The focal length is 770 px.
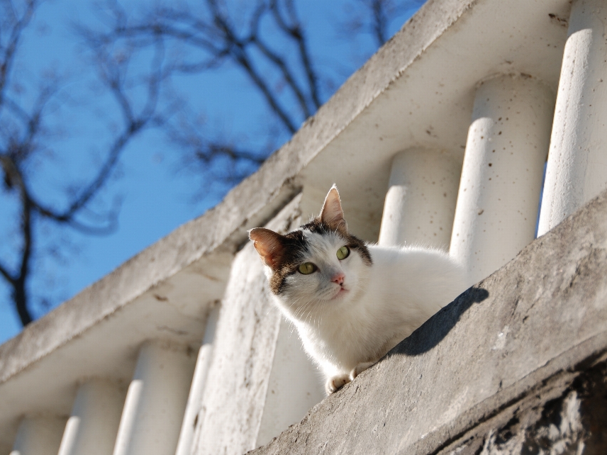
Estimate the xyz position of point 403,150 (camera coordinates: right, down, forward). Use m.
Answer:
(0.47, -0.36, 3.65)

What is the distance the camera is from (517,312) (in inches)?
67.7

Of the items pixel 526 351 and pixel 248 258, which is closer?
pixel 526 351

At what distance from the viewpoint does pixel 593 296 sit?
1535 mm

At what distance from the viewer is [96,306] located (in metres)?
4.67

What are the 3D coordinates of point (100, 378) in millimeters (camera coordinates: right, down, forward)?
(-1342, 1000, 5119)

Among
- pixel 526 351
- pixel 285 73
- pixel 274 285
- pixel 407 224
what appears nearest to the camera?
pixel 526 351

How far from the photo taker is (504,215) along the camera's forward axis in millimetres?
2846

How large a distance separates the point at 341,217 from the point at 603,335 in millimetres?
1521

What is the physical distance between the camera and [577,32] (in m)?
2.59

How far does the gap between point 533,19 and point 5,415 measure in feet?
14.7

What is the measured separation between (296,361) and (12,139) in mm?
7997

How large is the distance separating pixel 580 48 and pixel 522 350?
1340mm

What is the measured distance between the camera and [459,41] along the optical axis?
302 cm

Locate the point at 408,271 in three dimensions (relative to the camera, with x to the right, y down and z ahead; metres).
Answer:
(0.35, 0.15, 2.59)

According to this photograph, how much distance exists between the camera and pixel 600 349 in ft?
4.72

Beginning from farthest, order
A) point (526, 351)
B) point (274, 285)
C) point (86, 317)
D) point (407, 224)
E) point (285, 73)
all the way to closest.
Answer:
1. point (285, 73)
2. point (86, 317)
3. point (407, 224)
4. point (274, 285)
5. point (526, 351)

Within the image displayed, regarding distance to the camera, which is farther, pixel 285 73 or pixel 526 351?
pixel 285 73

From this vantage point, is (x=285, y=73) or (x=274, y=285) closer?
(x=274, y=285)

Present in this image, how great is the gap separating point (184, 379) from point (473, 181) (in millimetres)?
2418

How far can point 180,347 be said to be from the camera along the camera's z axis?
474 centimetres

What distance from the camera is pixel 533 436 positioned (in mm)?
1498

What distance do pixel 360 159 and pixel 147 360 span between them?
6.11 ft
